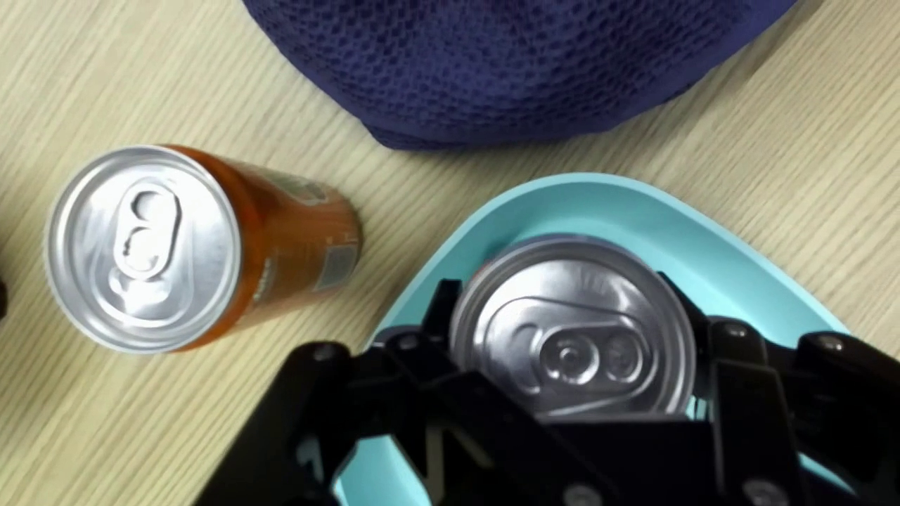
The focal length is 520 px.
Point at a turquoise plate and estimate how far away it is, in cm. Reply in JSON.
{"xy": [605, 206], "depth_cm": 22.1}
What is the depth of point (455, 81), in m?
0.181
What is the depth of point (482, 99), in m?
0.179
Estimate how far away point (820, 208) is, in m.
0.225
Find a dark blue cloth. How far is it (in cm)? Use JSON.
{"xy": [458, 72], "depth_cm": 18.0}
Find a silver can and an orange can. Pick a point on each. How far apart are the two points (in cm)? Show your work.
Silver can: pixel (570, 325), depth ≈ 13.2 cm
Orange can: pixel (201, 241), depth ≈ 13.0 cm
Offset across the image ≈ 9.6 cm
Depth offset = 13.2 - 13.0 = 0.2 cm
Total distance = sqrt(offset across the image^2 + depth offset^2) = sqrt(9.6^2 + 0.2^2) = 9.6 cm
